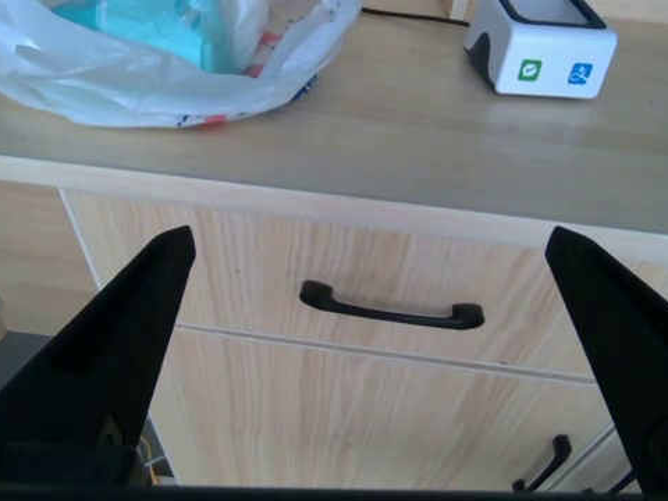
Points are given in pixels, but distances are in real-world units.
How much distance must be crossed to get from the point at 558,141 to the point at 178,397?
39.4 cm

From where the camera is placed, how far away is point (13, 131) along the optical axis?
0.29 metres

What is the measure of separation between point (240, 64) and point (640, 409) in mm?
324

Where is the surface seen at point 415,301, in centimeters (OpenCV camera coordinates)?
(5.4, 3.4, 30.5)

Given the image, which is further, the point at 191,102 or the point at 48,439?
the point at 191,102

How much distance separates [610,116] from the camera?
0.38m

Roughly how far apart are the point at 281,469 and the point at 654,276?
43.0 cm

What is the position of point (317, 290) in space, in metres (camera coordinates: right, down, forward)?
(-0.010, 0.026, 0.299)

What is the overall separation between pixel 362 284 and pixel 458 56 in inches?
11.18

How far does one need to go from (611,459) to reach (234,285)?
39.4 centimetres

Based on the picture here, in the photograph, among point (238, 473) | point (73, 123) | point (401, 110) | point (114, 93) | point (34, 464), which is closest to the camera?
point (34, 464)

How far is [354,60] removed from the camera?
427mm

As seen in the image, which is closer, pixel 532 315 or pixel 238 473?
pixel 532 315

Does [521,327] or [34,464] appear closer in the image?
[34,464]

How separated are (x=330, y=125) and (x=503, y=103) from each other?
156mm

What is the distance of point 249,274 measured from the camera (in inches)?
11.93

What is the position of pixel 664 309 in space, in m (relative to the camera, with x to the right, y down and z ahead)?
(0.067, 0.012, 0.091)

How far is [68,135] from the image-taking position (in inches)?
11.28

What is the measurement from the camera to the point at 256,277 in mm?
304

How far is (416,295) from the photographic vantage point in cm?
30.0

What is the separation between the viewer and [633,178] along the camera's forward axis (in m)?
0.30

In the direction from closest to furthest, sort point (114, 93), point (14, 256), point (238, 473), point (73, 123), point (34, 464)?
point (34, 464), point (114, 93), point (73, 123), point (238, 473), point (14, 256)

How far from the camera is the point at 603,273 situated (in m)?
0.10
